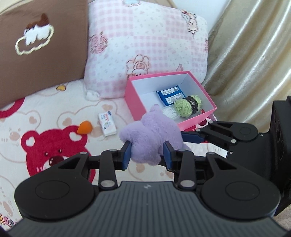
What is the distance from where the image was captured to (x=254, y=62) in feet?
1.80

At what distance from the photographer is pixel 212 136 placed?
17.6 centimetres

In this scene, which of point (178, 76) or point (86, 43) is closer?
point (86, 43)

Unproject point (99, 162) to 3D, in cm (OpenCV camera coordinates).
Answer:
(-3.5, 3.6, 9.0)

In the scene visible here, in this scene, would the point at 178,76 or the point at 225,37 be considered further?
the point at 225,37

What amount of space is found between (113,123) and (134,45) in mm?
288

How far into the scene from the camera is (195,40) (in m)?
0.57

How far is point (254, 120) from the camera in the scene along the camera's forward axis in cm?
60.1

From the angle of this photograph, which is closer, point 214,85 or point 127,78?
point 127,78

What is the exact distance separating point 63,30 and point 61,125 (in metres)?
0.31

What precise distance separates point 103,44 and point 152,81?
8.98 inches

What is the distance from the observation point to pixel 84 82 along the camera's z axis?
48.5 cm

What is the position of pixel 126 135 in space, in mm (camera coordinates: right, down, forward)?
(-24, 26, 154)

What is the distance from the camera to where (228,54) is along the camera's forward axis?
708 millimetres

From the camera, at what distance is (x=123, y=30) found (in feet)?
1.36

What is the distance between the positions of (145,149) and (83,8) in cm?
46.3

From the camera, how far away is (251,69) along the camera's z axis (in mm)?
579
